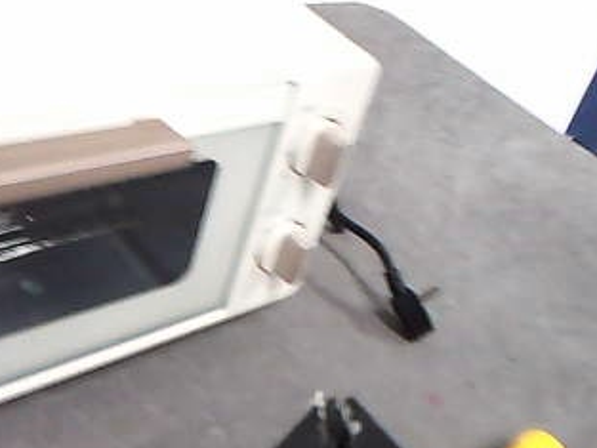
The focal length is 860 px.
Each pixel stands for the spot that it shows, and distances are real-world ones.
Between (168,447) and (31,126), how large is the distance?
0.216m

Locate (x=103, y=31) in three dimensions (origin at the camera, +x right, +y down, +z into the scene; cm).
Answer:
(-9.1, -9.1, 41.6)

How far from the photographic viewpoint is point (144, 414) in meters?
0.503

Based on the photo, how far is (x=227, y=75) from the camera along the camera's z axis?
16.40 inches

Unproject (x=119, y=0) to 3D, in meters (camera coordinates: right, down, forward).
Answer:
(-0.090, -0.113, 0.447)

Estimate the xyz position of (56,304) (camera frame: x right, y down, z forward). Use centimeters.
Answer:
(-12.3, 4.1, 44.5)

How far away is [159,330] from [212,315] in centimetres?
3.9

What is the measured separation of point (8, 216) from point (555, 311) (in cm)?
46.3

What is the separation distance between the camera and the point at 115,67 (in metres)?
0.393

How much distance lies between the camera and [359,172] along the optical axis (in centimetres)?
78.3

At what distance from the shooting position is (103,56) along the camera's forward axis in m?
0.398

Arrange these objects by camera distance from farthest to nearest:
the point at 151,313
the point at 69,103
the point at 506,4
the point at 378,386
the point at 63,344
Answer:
the point at 506,4 → the point at 378,386 → the point at 151,313 → the point at 63,344 → the point at 69,103

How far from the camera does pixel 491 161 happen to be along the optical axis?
0.870 meters

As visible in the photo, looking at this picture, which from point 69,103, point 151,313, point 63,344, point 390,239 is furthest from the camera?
point 390,239

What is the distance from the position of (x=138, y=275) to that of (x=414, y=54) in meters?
0.640

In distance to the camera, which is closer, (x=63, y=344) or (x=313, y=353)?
(x=63, y=344)

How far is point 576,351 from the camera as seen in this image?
663 mm

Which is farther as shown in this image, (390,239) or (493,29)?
(493,29)

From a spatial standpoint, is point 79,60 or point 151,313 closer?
point 79,60

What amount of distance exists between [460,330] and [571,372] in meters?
0.089

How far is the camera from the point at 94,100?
0.370 meters

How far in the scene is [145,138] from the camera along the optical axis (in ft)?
1.257

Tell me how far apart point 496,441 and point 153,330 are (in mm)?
236
